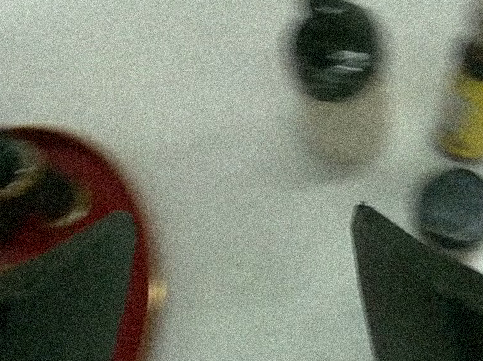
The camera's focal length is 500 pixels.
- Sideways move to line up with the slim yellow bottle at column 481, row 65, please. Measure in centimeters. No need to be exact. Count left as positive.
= -12
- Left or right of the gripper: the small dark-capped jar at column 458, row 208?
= right
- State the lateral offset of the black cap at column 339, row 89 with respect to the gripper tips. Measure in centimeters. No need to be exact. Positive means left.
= -5
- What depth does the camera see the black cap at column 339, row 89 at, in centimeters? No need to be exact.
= 28
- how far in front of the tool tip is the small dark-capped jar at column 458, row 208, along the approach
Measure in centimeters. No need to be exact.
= 5
